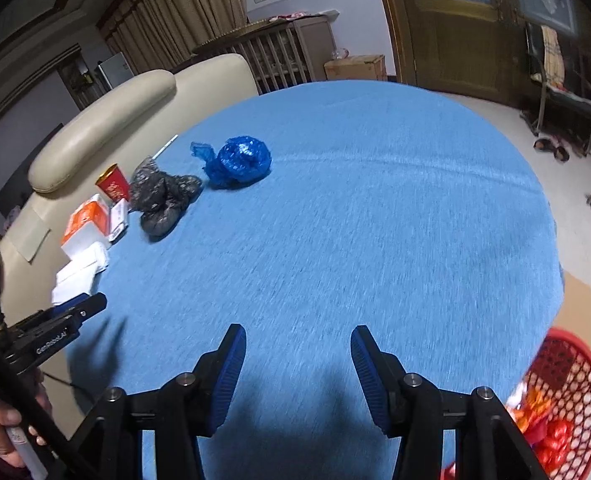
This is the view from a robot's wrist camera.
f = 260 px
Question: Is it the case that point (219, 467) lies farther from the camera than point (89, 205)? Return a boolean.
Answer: false

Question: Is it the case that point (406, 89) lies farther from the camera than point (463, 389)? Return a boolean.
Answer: true

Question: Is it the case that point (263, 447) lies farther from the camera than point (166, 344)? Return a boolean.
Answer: false

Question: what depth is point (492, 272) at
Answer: 6.7 in

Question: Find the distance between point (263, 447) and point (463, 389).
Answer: 5.7 in

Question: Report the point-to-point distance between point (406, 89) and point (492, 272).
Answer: 19.2 in

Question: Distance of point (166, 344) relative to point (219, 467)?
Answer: 5.1 in

